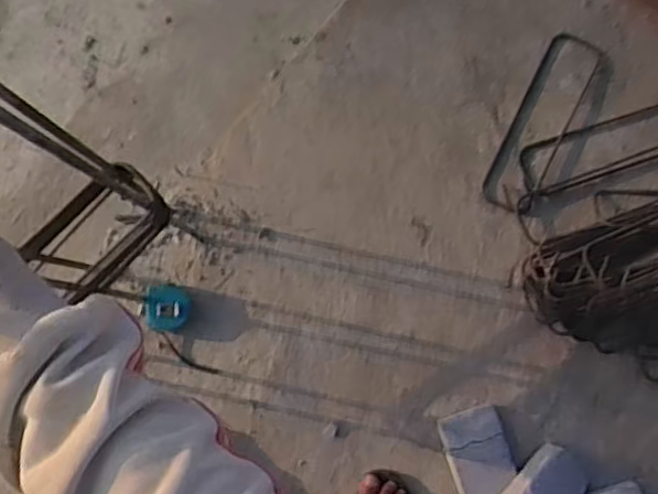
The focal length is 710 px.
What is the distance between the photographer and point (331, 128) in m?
1.296

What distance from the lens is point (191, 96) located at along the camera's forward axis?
134.0cm

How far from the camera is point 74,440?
1.045 ft

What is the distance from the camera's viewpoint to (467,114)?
1.297m

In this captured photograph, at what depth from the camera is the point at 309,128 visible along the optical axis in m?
1.298

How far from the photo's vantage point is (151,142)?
4.345 ft

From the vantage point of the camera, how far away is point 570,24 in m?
1.319

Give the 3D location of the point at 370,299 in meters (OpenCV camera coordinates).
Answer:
(0.075, 0.094, 1.267)

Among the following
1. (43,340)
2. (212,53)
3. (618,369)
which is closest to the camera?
(43,340)

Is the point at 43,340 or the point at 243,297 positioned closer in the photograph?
the point at 43,340

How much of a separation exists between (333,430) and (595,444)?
44.8 cm

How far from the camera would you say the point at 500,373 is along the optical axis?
49.04 inches

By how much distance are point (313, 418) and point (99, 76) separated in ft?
2.483

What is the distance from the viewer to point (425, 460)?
1.219 m

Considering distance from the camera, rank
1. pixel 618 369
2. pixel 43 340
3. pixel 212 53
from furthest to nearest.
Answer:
pixel 212 53 → pixel 618 369 → pixel 43 340

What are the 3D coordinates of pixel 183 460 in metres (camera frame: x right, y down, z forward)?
(-0.066, 0.097, 0.322)

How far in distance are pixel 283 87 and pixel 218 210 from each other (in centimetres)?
25.8

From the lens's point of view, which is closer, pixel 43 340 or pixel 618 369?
pixel 43 340

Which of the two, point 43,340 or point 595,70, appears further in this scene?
point 595,70

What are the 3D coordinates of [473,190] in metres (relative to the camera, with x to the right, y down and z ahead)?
(0.261, -0.102, 1.278)

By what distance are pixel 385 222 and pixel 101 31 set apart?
655mm

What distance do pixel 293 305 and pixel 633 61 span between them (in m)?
0.772

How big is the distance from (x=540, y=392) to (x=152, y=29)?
982 millimetres
